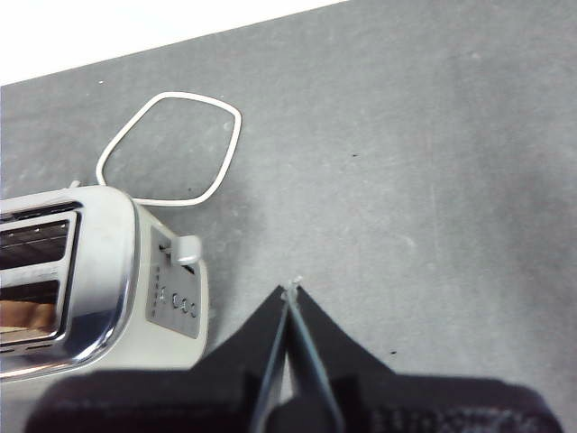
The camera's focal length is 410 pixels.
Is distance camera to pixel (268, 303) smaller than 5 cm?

No.

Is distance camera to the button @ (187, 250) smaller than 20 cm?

No.

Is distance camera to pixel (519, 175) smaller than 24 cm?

No.

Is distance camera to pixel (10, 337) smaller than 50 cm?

Yes.

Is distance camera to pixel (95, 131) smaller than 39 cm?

No.

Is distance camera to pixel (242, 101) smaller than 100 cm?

Yes.

